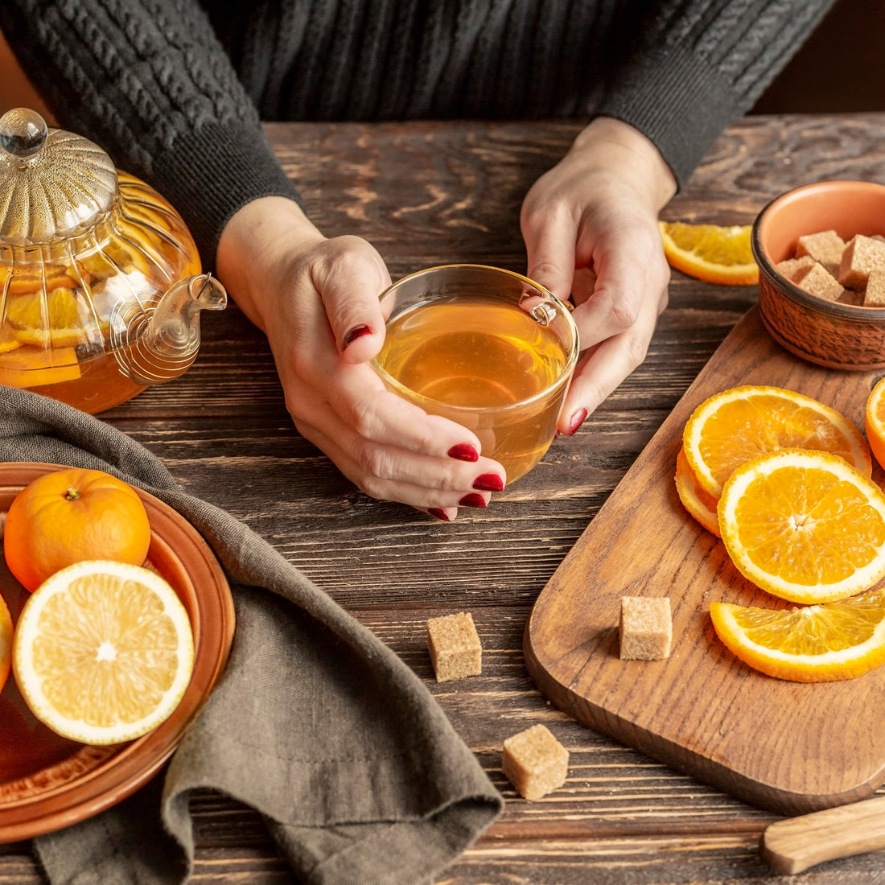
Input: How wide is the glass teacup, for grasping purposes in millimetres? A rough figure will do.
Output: 92 mm
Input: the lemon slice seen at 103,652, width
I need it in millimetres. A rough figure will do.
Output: 68 mm
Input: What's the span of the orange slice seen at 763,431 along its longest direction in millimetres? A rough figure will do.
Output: 78 mm
